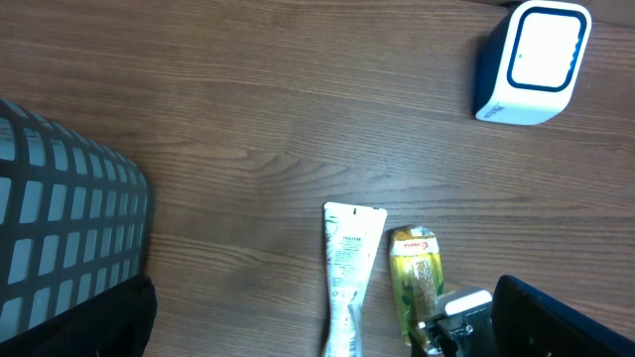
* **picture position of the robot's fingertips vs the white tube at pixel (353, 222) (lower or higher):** lower
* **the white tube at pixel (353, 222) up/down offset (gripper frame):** 15 centimetres down
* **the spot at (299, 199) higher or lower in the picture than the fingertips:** higher
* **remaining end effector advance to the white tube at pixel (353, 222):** 26 centimetres
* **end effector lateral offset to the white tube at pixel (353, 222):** 4 centimetres right
